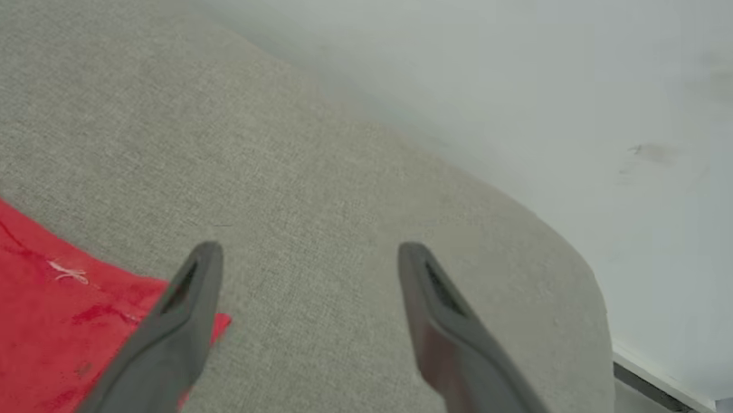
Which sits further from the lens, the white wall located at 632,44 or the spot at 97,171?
white wall located at 632,44

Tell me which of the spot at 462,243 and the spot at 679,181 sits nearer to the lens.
spot at 462,243

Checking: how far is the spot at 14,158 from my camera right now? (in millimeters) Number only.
202

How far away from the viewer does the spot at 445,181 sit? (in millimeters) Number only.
368

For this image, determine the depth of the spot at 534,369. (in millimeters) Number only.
310

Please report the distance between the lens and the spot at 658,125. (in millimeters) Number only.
478

